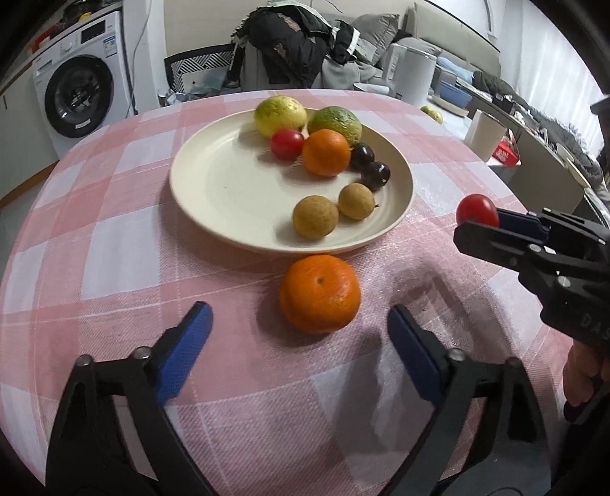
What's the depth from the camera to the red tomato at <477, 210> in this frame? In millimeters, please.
101 millimeters
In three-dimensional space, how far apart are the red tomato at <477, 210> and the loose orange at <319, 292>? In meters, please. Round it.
0.10 meters
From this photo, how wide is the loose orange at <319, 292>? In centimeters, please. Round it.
4 centimeters
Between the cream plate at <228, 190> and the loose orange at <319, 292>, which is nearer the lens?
The loose orange
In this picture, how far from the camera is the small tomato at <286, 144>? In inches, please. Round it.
8 inches
